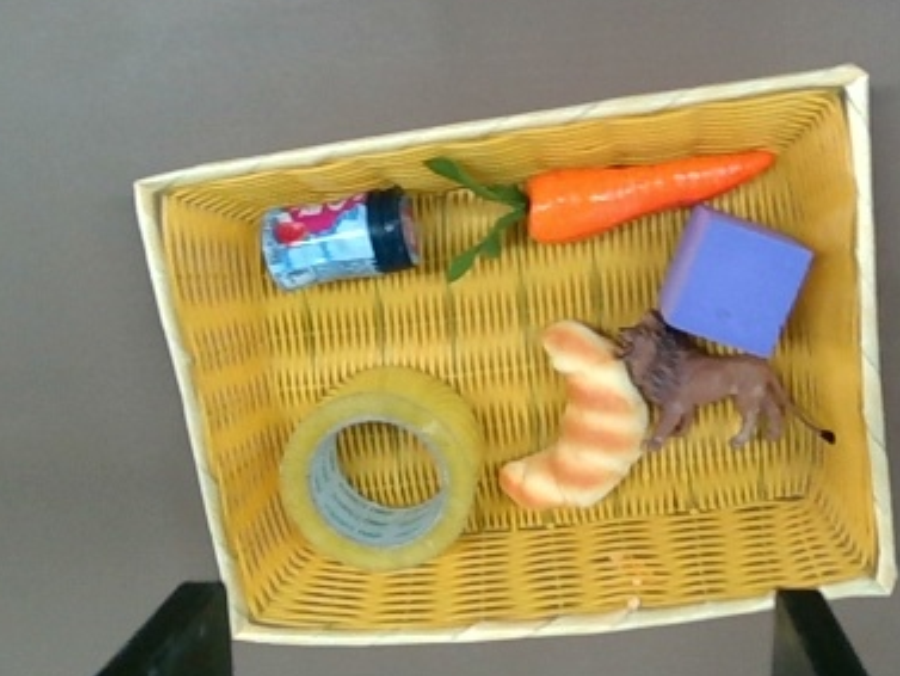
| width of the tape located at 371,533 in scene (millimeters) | 122 |
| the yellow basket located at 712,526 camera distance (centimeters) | 55.9 |
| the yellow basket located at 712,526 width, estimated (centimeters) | 38.3 |
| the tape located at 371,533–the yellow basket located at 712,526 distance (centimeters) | 20.6 |
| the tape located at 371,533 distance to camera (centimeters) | 55.5 |
